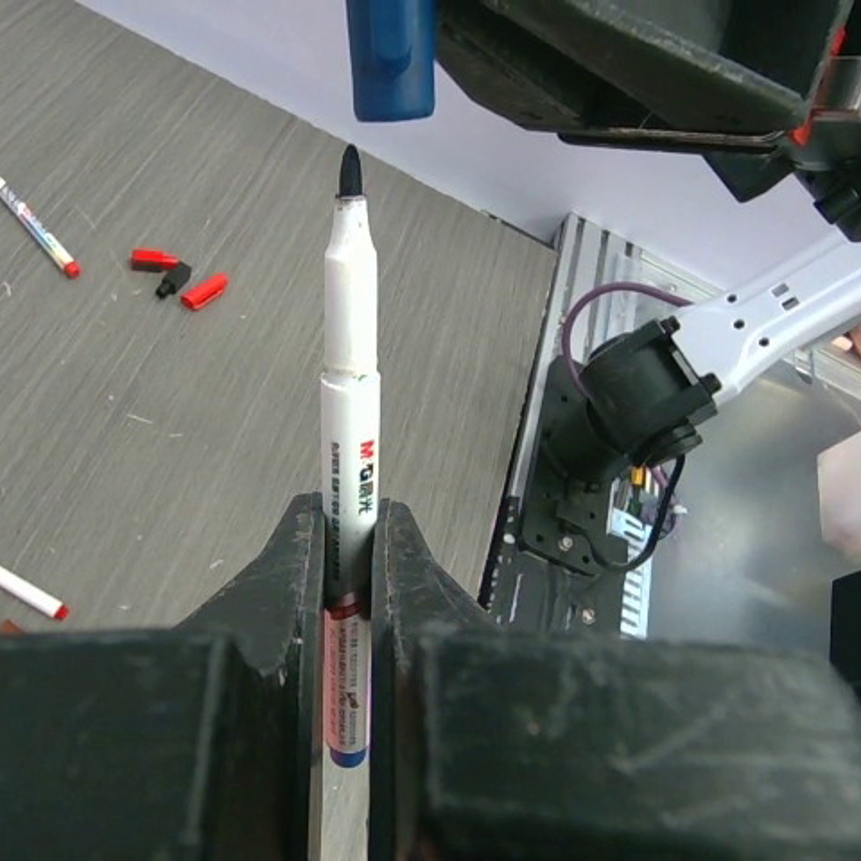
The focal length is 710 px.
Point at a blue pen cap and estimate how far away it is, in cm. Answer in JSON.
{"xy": [391, 31], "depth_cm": 8.5}
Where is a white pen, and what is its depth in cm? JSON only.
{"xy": [8, 582], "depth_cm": 39.8}
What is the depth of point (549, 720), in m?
0.032
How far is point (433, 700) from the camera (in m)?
0.034
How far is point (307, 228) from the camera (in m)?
0.622
